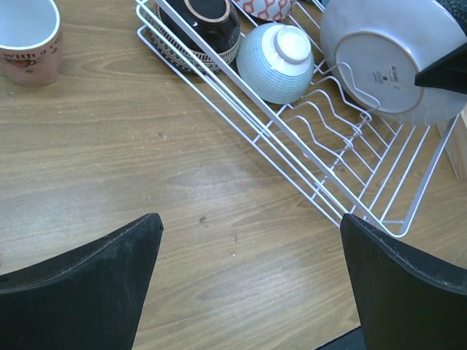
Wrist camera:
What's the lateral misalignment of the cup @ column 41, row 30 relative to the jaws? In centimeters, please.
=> Left 19.4 centimeters
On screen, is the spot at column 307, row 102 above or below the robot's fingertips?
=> Above
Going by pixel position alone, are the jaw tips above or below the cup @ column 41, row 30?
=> Below
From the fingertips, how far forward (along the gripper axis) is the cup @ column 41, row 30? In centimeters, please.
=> 20.4 centimeters
